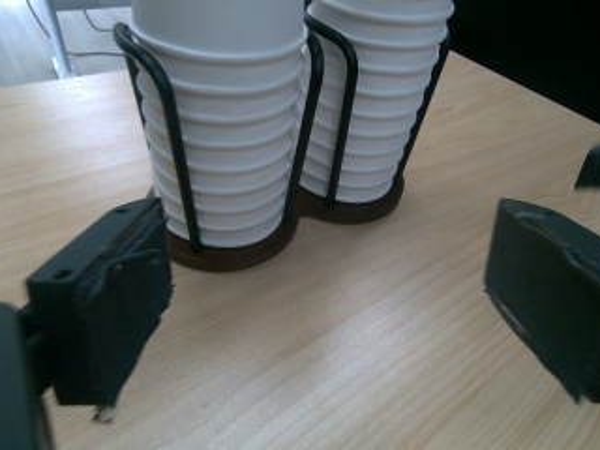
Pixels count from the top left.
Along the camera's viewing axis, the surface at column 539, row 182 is 37.8 cm out.
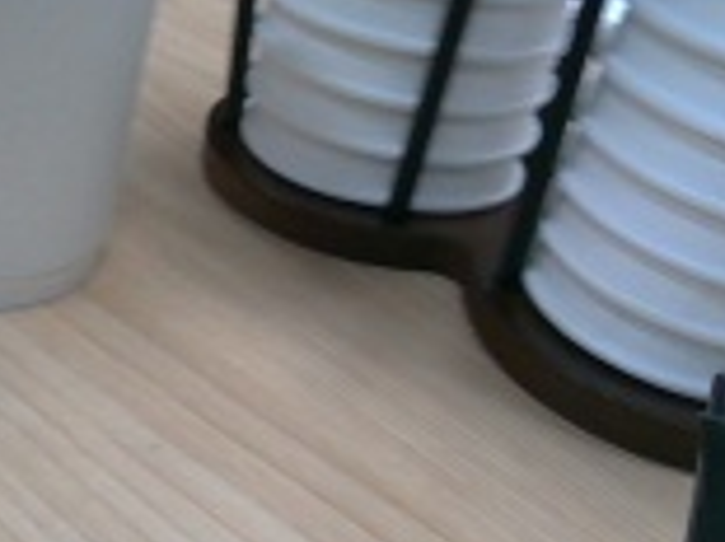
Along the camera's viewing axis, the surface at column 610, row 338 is 23.9 cm out.
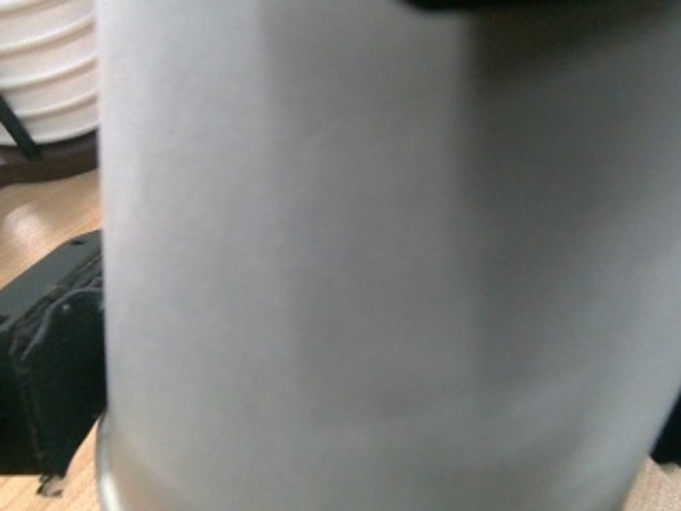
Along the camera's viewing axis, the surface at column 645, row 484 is 12.6 cm out.
